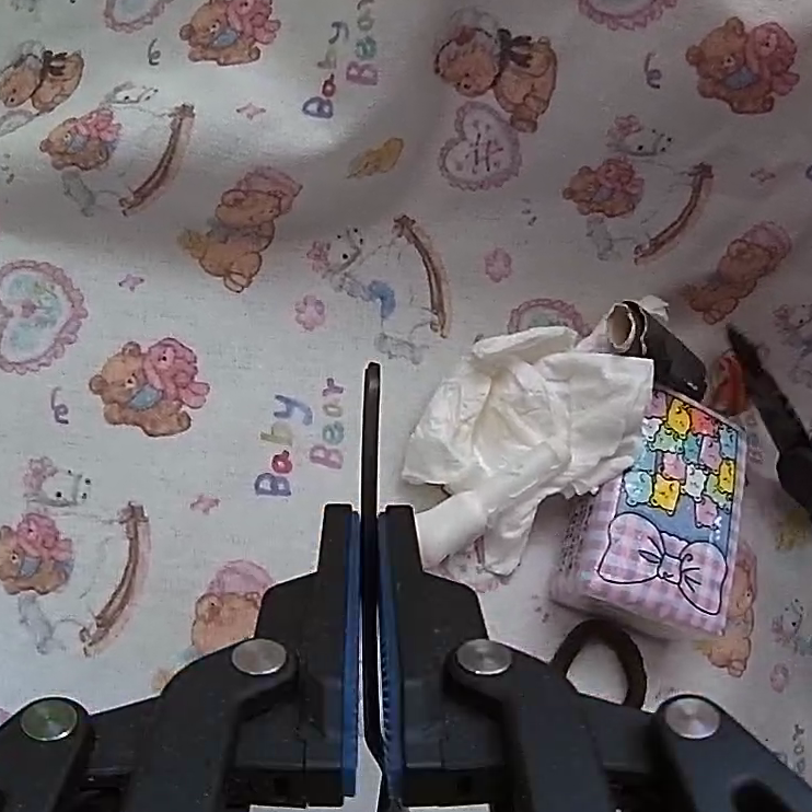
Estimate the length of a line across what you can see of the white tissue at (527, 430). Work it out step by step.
Physical size ≈ 6.6 cm
Edges: (482, 541), (570, 328)
Apparent size = √((570 − 482)² + (541 − 328)²) = 230 px
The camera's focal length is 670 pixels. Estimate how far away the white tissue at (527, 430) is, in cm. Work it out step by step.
Depth = focal length × physical size / apparent size = 670 × 6.6 / 230 = 19.2 cm
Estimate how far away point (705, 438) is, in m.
0.188
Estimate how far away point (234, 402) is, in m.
0.190
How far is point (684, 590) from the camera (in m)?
0.164
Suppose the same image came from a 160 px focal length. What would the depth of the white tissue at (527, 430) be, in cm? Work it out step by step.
Depth = focal length × physical size / apparent size = 160 × 6.6 / 230 = 4.6 cm
